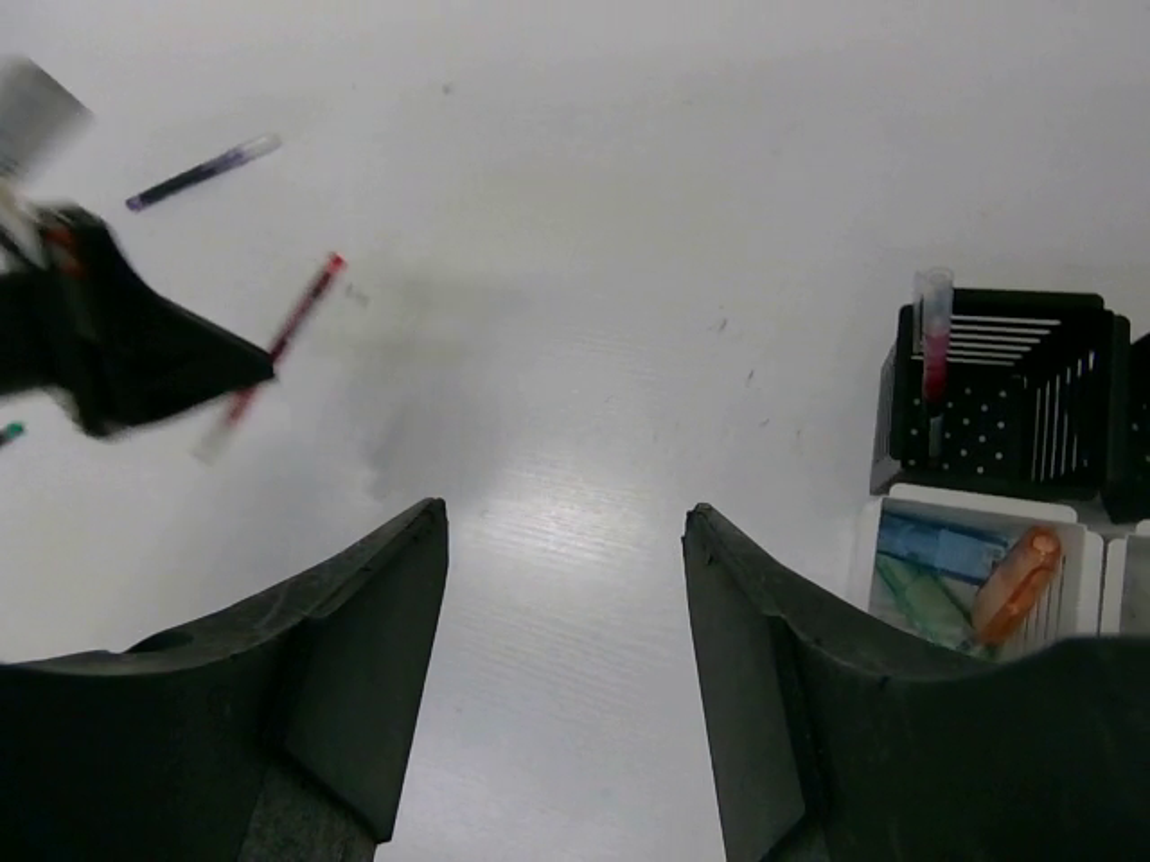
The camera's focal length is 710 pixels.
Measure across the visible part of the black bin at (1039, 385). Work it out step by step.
True size ≈ 8.4 cm
Edges: (1009, 495), (1032, 293)
Size in pixels = √((1032 − 1009)² + (495 − 293)²) = 203 px
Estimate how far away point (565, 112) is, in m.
0.487
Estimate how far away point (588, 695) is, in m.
0.408
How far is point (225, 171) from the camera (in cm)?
55.7
